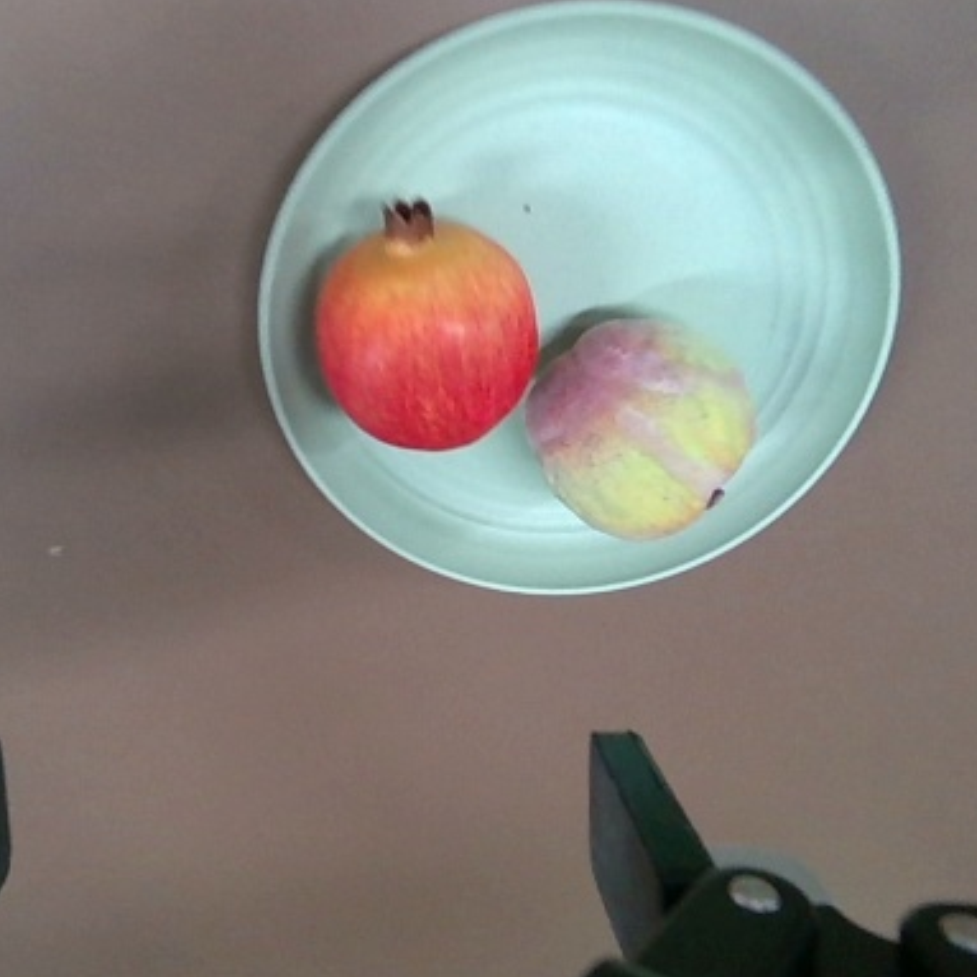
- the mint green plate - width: 8.9 in
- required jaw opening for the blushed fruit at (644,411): 2.9 in
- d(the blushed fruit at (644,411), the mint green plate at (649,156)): 3.7 in
